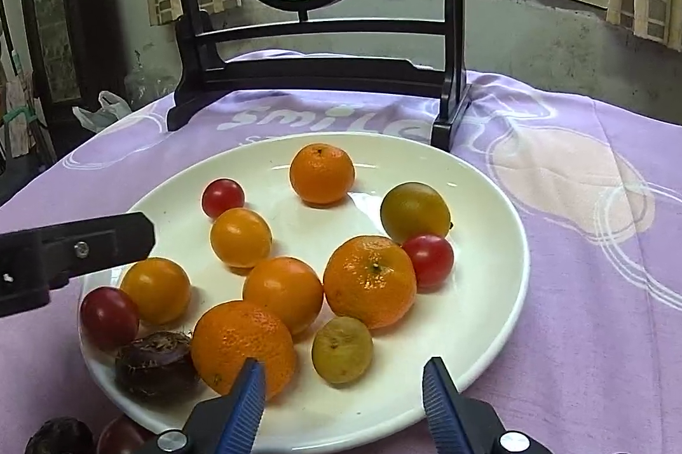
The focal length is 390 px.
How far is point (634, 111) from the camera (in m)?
0.738
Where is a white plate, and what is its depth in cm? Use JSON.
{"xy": [496, 242], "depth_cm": 20.4}
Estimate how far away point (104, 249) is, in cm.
11.7
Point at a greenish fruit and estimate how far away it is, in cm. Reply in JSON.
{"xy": [415, 212], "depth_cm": 21.3}
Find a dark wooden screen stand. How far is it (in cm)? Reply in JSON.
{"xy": [318, 73], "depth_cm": 41.4}
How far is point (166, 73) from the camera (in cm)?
126.9
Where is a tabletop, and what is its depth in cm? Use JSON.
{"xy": [661, 344], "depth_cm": 16.4}
